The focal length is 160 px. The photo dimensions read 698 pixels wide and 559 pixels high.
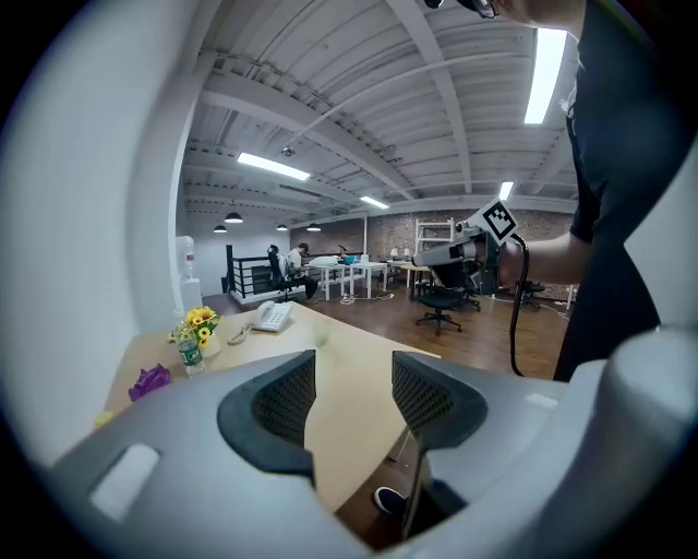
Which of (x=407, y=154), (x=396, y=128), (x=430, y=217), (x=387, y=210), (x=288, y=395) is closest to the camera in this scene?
(x=288, y=395)

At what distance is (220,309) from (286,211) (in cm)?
402.4

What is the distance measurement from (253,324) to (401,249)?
4.865 m

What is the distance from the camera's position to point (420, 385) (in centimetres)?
6.6

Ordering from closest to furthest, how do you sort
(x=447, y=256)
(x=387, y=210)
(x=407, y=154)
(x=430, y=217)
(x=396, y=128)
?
(x=447, y=256) → (x=396, y=128) → (x=407, y=154) → (x=430, y=217) → (x=387, y=210)

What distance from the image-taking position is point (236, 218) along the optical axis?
3.614m

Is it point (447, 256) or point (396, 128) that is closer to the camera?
point (447, 256)

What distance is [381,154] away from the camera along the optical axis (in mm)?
2680

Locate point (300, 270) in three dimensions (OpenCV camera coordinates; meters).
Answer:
(-0.920, -0.102, 2.933)

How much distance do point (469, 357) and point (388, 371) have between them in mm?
1727

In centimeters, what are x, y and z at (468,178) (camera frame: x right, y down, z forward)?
(245.8, -203.7, 272.1)

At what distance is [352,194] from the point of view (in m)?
4.724

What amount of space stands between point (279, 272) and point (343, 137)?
2386mm

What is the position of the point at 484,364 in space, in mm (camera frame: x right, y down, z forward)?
(1446, 956, 1364)

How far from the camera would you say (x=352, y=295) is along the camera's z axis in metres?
3.921

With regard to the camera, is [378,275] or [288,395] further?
[378,275]

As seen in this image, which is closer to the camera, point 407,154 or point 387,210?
point 407,154

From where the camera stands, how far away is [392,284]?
16.603 feet

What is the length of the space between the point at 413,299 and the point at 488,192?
3456 mm

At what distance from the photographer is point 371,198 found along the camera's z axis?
12.683 feet

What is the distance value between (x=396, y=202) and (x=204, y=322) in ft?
17.095

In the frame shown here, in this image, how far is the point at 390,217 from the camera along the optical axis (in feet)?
16.692

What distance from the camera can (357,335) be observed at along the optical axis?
2.282ft
